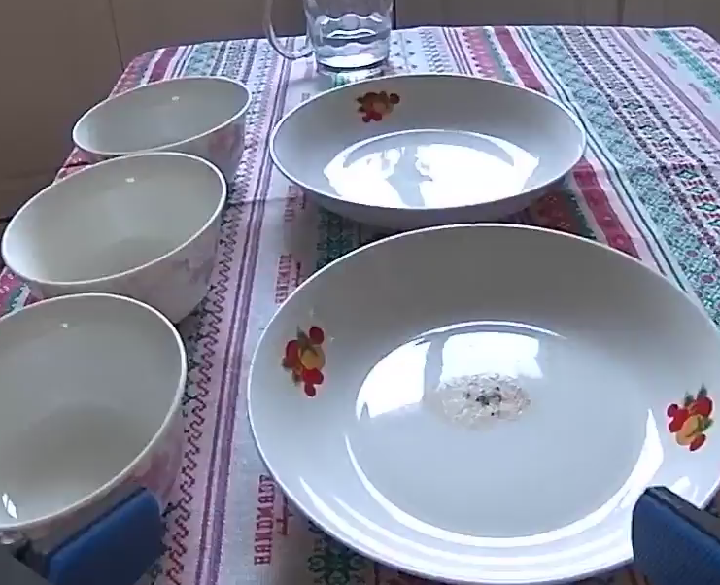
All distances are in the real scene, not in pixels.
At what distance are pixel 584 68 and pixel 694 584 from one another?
1.789 feet

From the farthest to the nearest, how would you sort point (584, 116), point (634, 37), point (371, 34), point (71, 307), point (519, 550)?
point (634, 37), point (371, 34), point (584, 116), point (71, 307), point (519, 550)

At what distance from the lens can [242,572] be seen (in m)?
0.235

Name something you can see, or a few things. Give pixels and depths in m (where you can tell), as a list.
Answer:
- clear glass mug (348,9)
- white ceramic bowl (47,412): 0.271 m

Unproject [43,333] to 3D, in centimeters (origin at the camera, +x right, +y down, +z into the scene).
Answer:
(-12.8, 1.6, 27.4)

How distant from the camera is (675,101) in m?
0.517

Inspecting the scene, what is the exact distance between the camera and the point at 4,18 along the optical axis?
42.61 inches

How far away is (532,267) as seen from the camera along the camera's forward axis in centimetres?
32.2

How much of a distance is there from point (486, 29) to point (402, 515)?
53.1 centimetres

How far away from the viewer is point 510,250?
1.071ft

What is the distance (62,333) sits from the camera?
0.275 m

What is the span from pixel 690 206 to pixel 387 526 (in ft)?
0.922

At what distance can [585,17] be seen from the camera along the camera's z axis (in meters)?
1.126

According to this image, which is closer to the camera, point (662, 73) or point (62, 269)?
point (62, 269)

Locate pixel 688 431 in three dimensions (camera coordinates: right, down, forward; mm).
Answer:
(122, 51, 247)

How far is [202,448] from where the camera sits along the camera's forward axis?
0.924ft

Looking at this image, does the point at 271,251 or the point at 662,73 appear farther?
the point at 662,73

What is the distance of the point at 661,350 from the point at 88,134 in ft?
1.133
